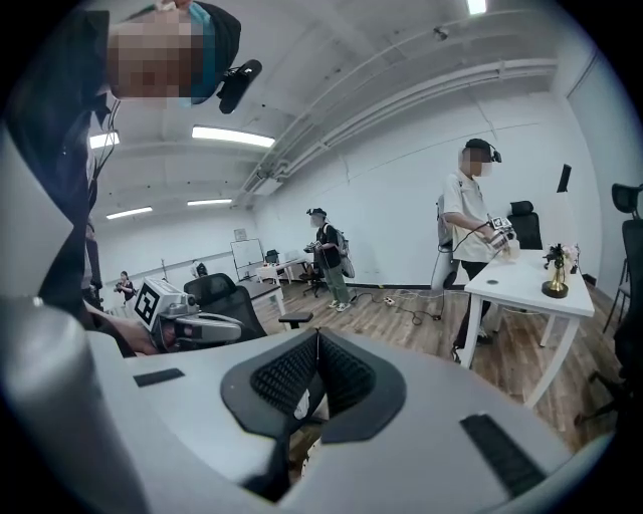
### Of the surface at (429, 204) and the surface at (318, 395), which has the smaller depth?
a) the surface at (429, 204)
b) the surface at (318, 395)
b

### Compute the depth difference, the surface at (283, 150) minus the surface at (214, 143).
a) 16 cm
b) 26 cm
c) 43 cm
d) 71 cm
d

### How far does the surface at (379, 300) lie from the point of view of this shot?
a) 389 cm
b) 82 cm
c) 232 cm
d) 138 cm
c

### Give the depth of the surface at (361, 176) relative to the camera.
a) 256 cm
b) 155 cm
a

### How far does the camera sit from the surface at (307, 268)?
a) 336 cm
b) 512 cm
a

